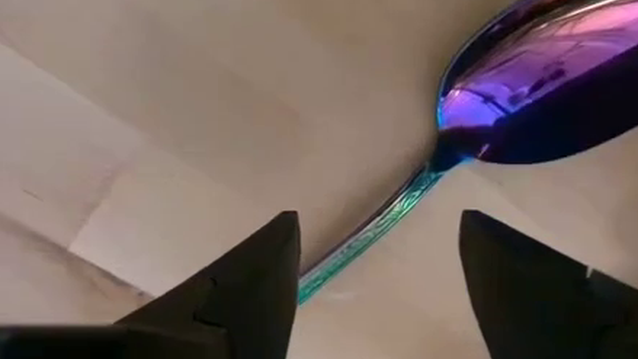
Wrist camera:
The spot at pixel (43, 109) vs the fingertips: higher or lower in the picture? In the picture, the spot at pixel (43, 109) appears higher than the fingertips.
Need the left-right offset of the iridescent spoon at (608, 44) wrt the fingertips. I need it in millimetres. From here, 48 millimetres right.
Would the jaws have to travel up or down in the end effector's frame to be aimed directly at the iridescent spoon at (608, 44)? The gripper should go up.
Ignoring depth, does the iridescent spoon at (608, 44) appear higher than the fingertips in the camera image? Yes.
